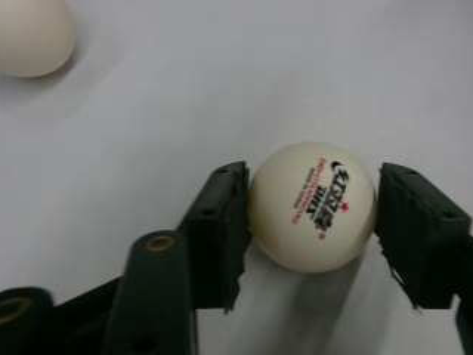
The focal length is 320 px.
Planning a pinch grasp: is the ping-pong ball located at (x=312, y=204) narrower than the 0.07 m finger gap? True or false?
true
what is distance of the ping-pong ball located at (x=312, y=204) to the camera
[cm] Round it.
8 cm from the camera.
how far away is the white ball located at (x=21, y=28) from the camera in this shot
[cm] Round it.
Estimated at 11 cm.
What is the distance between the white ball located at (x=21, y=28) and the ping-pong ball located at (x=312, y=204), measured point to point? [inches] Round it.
approx 5 in
